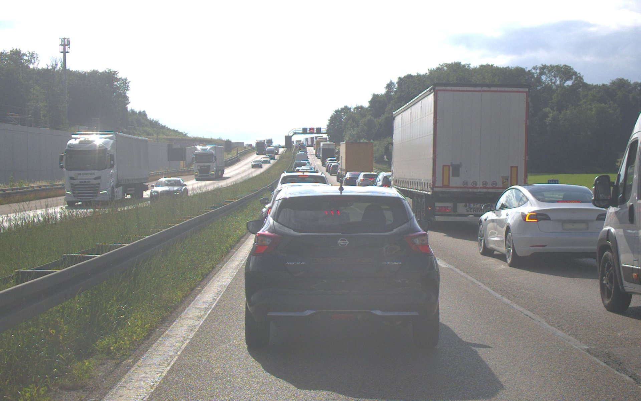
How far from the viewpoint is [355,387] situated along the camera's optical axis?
27.9 feet

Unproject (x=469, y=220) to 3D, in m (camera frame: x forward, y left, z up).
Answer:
(30.64, -4.05, -0.63)

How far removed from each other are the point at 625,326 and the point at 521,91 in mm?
19088

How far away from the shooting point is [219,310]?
13.3 m

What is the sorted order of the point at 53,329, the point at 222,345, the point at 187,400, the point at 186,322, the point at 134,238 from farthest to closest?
the point at 134,238
the point at 186,322
the point at 222,345
the point at 53,329
the point at 187,400

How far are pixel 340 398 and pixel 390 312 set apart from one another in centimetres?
175

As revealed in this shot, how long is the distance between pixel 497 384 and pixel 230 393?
2.01 metres

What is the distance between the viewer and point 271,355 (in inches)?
392

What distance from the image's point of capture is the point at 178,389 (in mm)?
8376

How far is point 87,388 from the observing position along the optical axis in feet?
27.6

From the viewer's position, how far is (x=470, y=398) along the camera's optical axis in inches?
320

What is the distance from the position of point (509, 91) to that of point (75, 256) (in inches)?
799

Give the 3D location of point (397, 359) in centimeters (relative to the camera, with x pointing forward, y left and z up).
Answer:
(979, -68, -138)

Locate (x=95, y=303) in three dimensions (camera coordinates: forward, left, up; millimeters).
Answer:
(11164, 2169, -1042)

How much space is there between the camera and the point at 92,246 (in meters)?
13.8

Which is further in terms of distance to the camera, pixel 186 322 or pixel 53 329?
pixel 186 322

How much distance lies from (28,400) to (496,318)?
6.38 m

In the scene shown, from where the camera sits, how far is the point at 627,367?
9518 millimetres

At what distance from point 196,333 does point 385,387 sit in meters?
3.26

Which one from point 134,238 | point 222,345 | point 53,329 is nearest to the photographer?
point 53,329

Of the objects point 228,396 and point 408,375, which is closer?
point 228,396

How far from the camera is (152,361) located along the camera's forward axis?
9633 mm

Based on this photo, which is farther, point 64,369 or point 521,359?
point 521,359
